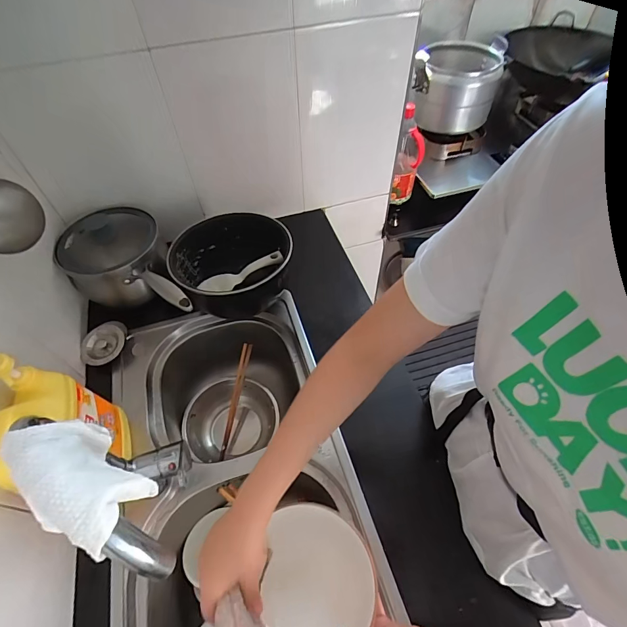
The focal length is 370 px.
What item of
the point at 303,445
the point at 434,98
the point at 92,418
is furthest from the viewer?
the point at 434,98

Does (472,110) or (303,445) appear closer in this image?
(303,445)

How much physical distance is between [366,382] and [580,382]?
0.195 m

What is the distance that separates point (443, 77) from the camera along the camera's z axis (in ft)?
3.220

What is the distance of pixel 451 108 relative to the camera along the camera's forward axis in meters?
1.036

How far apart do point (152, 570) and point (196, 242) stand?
622mm

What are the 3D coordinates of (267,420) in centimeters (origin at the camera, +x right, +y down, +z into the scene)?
(-9.9, 23.1, 79.2)

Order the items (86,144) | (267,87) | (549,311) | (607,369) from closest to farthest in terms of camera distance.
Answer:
1. (607,369)
2. (549,311)
3. (86,144)
4. (267,87)

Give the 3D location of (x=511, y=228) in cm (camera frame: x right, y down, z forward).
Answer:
(13.8, -5.9, 25.5)

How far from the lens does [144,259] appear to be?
0.727 metres

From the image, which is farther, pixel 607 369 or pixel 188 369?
pixel 188 369

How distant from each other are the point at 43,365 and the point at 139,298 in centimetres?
20.3

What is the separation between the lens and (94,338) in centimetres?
69.5

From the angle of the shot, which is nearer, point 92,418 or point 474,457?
point 474,457

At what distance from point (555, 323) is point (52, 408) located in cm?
55.5

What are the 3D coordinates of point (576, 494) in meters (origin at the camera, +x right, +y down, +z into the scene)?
(0.194, 0.133, 0.269)

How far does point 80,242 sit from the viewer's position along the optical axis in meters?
0.680

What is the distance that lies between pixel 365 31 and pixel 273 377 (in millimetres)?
784

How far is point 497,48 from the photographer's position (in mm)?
1021

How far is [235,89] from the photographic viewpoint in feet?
2.659

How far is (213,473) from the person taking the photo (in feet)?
1.968

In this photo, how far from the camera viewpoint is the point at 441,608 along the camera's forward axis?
63.2 cm

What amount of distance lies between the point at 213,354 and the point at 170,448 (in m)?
0.353
